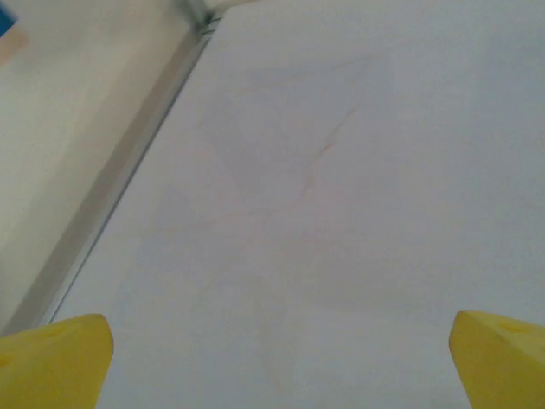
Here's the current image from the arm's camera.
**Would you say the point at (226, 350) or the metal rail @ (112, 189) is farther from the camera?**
the metal rail @ (112, 189)

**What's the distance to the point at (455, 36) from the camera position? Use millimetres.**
294 mm

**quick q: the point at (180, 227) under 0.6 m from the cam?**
yes

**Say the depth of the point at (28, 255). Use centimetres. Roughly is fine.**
33 cm

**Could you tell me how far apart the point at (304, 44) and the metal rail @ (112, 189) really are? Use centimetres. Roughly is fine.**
25 cm

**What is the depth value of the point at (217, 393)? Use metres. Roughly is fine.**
0.20 m

